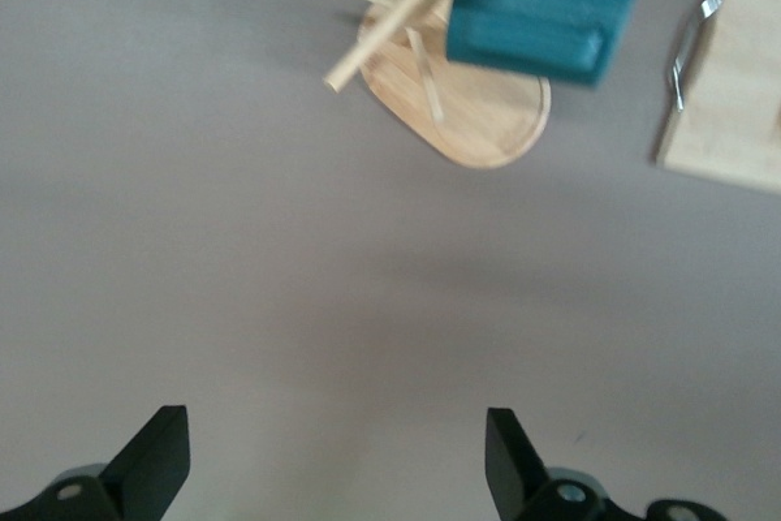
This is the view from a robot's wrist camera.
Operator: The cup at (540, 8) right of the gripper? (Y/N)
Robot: Y.
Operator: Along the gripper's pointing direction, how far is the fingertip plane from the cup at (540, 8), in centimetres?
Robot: 11.8 centimetres or so.
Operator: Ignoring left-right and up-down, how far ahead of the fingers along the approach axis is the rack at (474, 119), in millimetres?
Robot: 384 millimetres in the pointing direction.
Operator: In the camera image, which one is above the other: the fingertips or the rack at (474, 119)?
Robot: In the camera image, the rack at (474, 119) is above the fingertips.
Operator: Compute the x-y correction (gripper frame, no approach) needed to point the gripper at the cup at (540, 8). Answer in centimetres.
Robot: Go 10.1 centimetres right and 17.9 centimetres up.
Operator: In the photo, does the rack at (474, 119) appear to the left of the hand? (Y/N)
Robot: N.
